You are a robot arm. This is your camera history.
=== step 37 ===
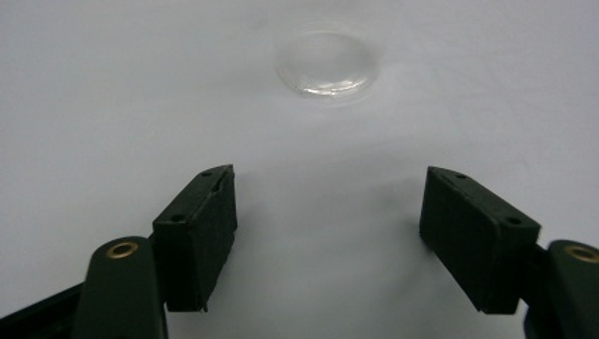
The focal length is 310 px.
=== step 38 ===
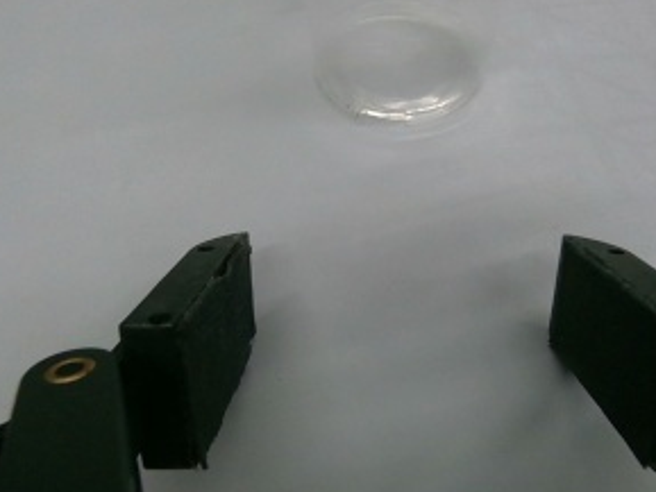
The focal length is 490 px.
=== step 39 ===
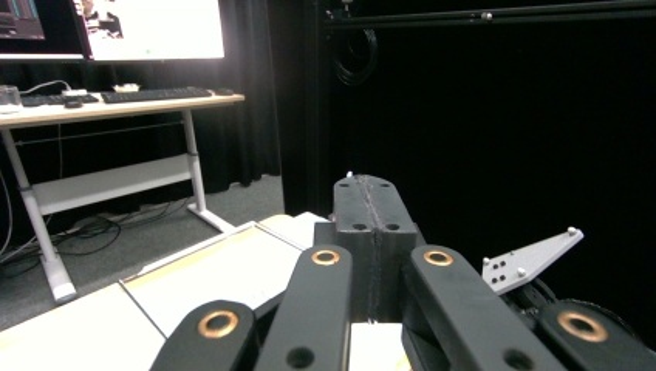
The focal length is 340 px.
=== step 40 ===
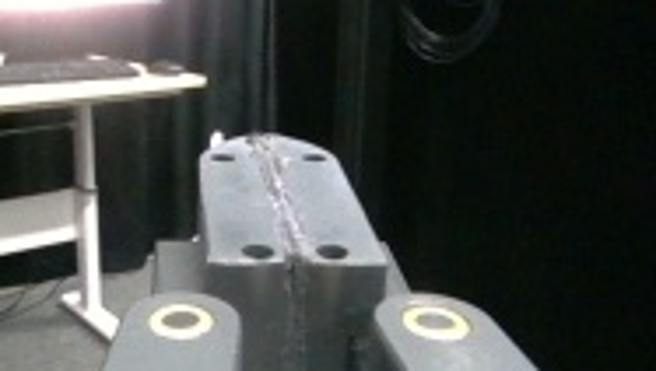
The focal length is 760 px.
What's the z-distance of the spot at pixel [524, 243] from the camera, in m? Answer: 1.536 m.
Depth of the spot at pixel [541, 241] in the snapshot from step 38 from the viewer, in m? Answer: 0.125 m.
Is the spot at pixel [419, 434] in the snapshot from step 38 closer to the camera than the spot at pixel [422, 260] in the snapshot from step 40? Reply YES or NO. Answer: YES.
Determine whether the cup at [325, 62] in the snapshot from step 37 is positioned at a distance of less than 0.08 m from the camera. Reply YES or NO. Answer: NO.
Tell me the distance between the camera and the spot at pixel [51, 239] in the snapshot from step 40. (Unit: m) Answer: 1.978 m.
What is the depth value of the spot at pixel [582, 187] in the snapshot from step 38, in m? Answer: 0.132 m.
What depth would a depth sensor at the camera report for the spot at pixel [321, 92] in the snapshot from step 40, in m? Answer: 1.580 m.
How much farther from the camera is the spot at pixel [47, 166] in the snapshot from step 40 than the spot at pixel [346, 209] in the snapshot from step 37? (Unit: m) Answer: 1.936 m.
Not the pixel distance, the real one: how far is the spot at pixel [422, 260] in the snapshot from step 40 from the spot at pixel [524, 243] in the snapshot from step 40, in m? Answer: 0.254 m.
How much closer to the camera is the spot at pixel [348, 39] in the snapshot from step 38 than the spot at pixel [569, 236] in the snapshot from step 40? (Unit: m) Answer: 1.302 m.
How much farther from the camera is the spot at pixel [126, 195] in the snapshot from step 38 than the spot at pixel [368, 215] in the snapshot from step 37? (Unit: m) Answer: 0.021 m.
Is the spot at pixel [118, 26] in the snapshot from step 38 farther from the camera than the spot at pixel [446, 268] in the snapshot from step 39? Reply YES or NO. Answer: YES.
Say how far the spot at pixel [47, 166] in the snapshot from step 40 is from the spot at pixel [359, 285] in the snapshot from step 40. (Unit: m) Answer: 2.125 m.
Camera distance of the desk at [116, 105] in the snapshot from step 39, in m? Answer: 1.281 m.
